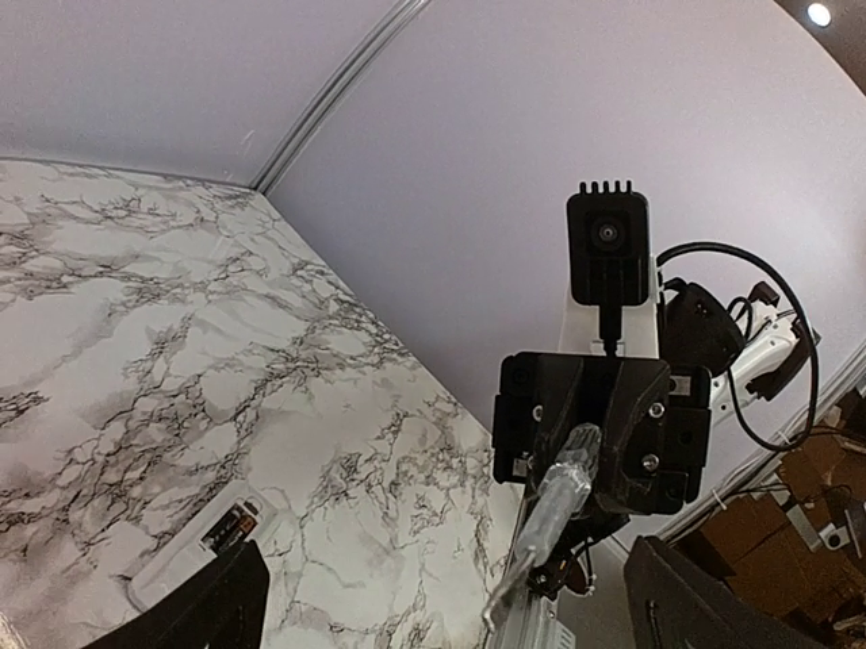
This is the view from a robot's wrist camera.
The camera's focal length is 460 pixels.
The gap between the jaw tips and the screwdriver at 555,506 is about 1.1 in.
